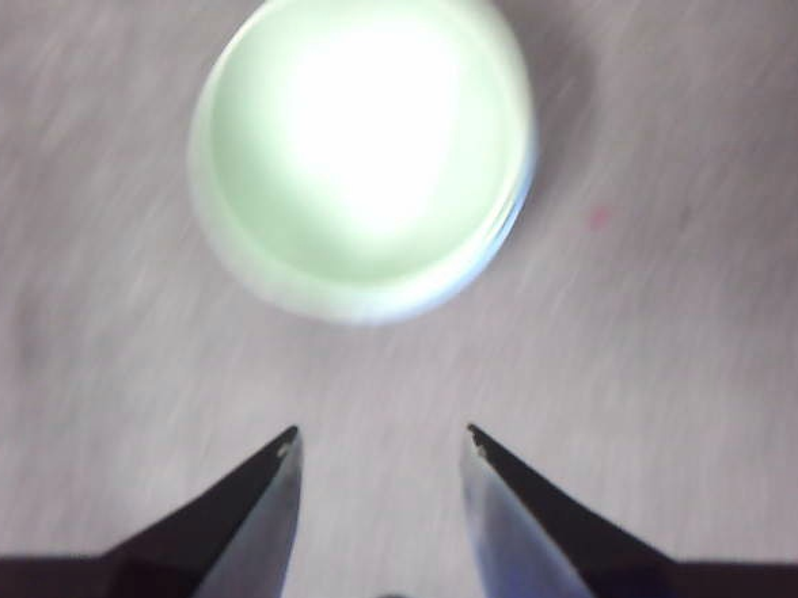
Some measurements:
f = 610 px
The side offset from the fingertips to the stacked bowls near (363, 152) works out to 0.010 m to the left.
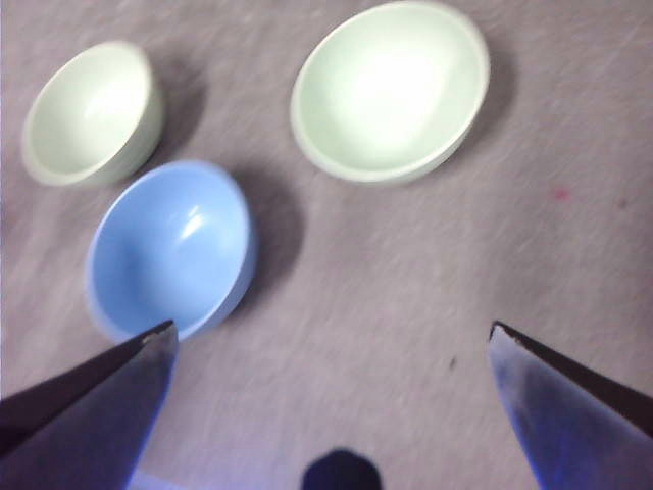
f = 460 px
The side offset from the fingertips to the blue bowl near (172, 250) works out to 0.140 m to the left.
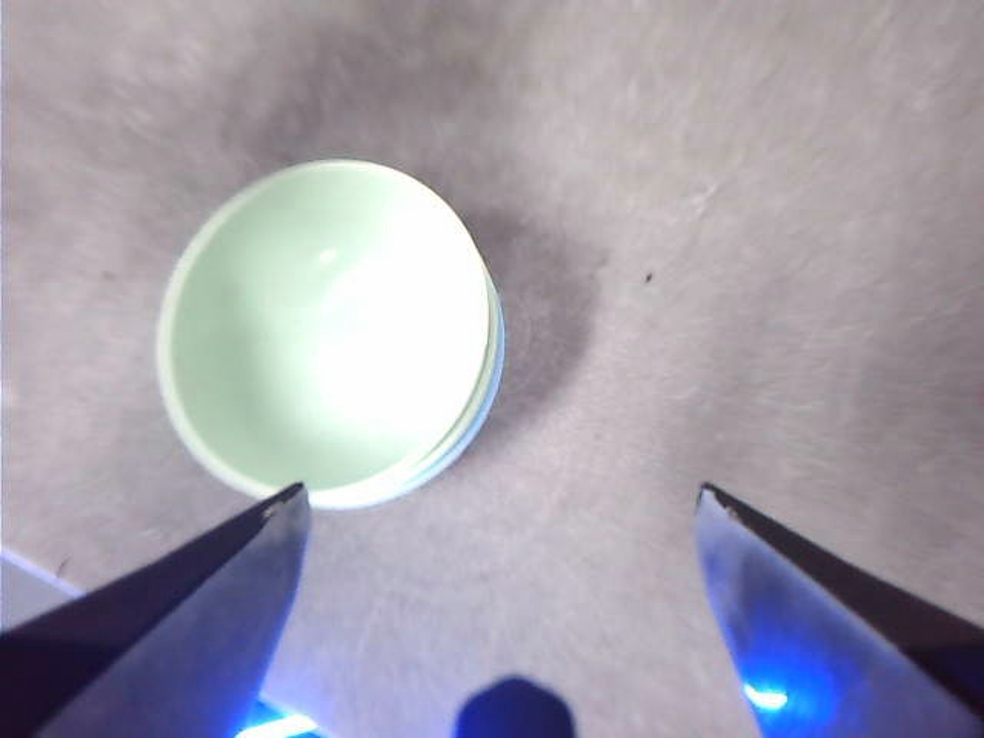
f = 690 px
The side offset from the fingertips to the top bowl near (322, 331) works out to 0.091 m to the left.
